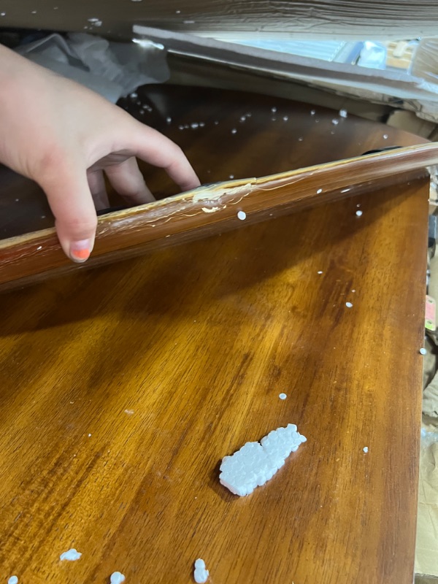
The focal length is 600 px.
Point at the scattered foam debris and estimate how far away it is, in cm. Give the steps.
Pixel: (258, 460)
Endpoints: (223, 485), (298, 432)
Apparent size = sqrt((298 - 223)**2 + (485 - 432)**2) = 92 px
Actual size ~ 5.5 cm
Depth = focal length * actual size / apparent size = 600 * 5.5 / 92 = 35.9 cm
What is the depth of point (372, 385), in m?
0.412
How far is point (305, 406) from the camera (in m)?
0.392
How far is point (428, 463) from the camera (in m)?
0.527
